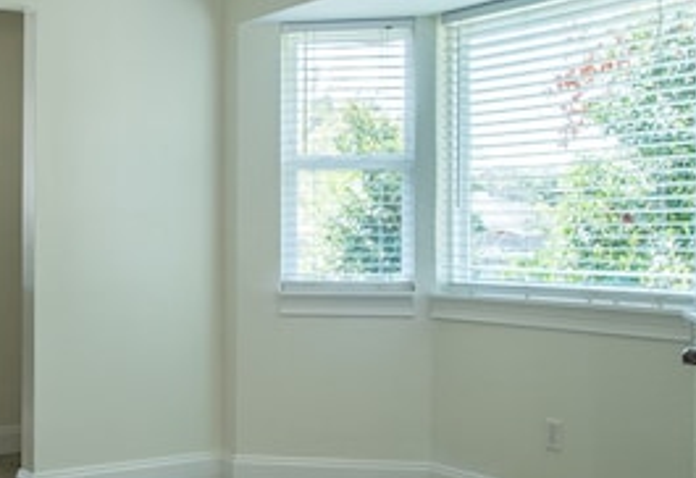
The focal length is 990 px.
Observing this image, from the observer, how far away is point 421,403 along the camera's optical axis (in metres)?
4.39

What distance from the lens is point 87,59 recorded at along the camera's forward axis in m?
4.13

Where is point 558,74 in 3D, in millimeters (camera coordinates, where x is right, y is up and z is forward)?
(790, 634, 3938)

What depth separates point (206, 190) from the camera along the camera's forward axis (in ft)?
14.7

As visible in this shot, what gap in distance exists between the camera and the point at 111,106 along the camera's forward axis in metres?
4.21

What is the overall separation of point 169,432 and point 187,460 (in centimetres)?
16

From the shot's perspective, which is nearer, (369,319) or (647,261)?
(647,261)

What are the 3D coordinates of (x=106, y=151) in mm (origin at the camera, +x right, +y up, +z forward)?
(-1046, 381, 4191)

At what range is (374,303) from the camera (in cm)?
439

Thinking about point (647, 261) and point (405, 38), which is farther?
point (405, 38)

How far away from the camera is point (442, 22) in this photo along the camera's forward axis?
434cm

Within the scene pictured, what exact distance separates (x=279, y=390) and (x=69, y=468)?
97 centimetres

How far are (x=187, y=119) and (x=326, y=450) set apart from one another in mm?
1594

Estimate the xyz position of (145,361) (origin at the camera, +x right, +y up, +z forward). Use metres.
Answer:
(-0.89, -0.54, 4.32)

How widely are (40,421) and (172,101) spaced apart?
1504 millimetres

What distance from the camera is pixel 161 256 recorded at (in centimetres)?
436

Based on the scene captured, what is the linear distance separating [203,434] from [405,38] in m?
1.99

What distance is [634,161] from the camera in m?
3.67

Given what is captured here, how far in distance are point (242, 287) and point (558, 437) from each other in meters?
1.46

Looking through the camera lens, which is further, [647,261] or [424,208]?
[424,208]

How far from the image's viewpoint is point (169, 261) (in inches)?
172
